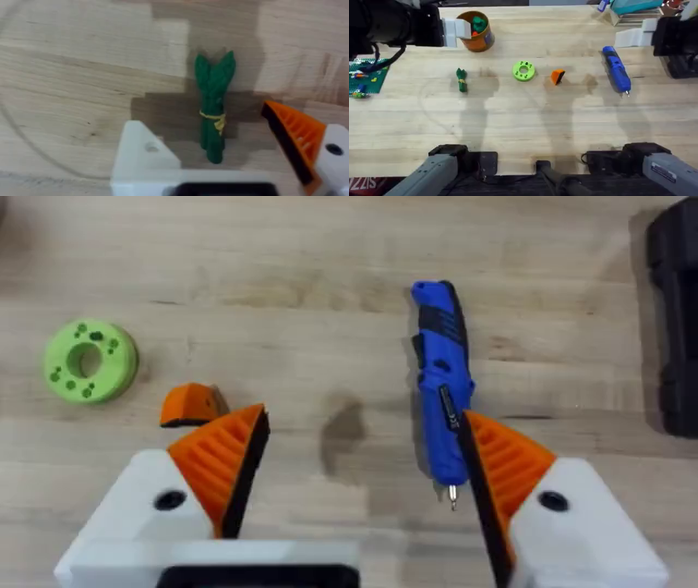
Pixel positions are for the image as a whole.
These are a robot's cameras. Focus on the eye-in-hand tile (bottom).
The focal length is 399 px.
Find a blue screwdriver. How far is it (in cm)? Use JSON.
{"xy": [442, 383], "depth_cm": 38.1}
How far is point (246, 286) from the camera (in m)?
0.439
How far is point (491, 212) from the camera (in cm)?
43.9
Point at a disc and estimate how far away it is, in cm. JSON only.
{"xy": [90, 360], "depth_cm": 43.3}
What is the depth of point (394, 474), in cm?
41.5
